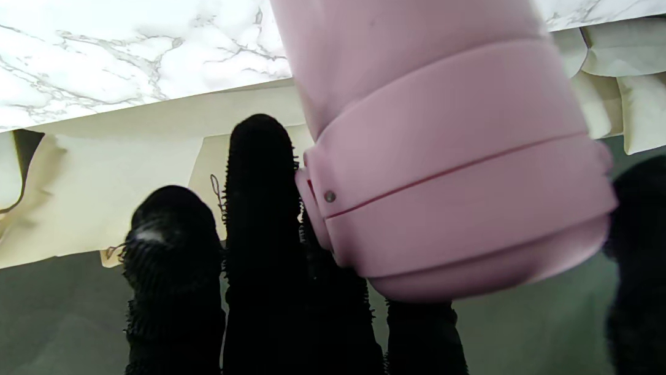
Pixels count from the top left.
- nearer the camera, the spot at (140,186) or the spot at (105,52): The spot at (105,52).
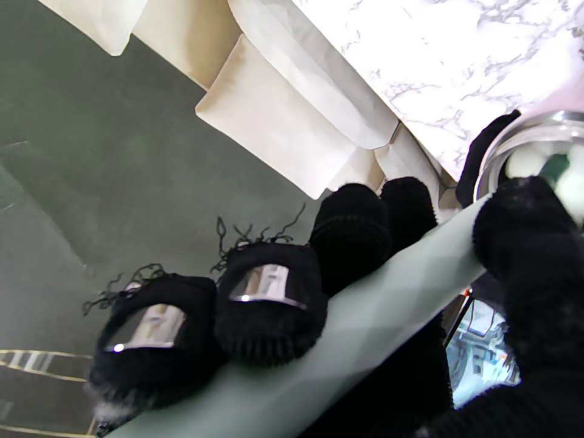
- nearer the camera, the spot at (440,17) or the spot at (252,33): The spot at (440,17).
